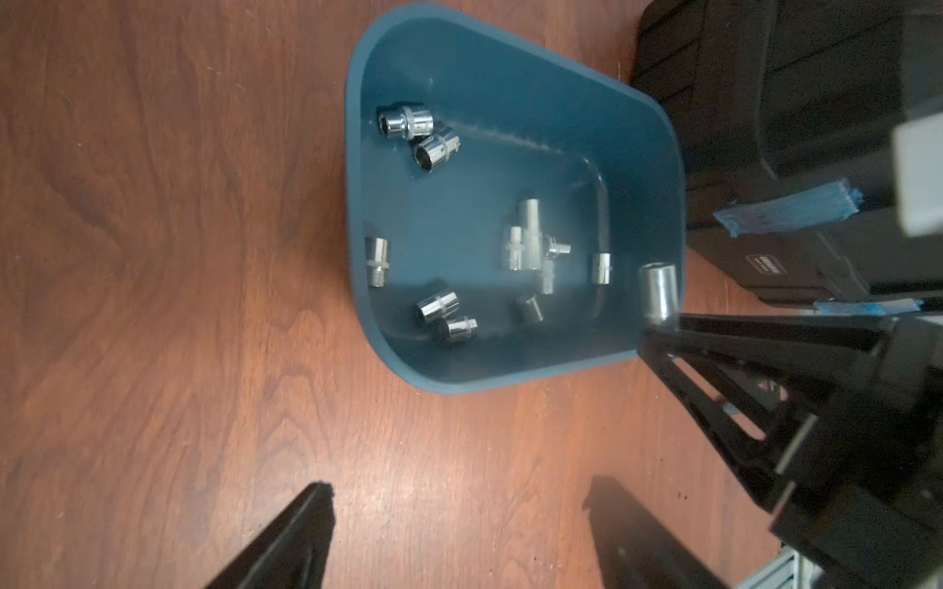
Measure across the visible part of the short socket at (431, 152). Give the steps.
Physical span: about 3.2 cm
Edge pixels: (416, 162), (457, 136)
Span in pixels = sqrt((457 - 416)^2 + (162 - 136)^2) = 49 px
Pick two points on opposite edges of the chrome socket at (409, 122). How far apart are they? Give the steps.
Physical span: about 3.3 cm
Edge pixels: (379, 124), (433, 121)
Span in pixels = sqrt((433 - 379)^2 + (124 - 121)^2) = 54 px
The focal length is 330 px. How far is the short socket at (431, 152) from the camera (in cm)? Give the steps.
Depth = focal length * physical span / span in pixels = 330 * 3.2 / 49 = 21.6 cm
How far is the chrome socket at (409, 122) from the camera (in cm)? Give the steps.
Depth = focal length * physical span / span in pixels = 330 * 3.3 / 54 = 20.2 cm
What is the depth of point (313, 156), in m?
0.184
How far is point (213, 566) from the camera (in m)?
0.165
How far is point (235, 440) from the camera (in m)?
0.169
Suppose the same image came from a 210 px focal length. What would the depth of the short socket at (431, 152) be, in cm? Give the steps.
Depth = focal length * physical span / span in pixels = 210 * 3.2 / 49 = 13.7 cm
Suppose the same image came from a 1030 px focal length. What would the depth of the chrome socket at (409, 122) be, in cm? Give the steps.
Depth = focal length * physical span / span in pixels = 1030 * 3.3 / 54 = 62.9 cm
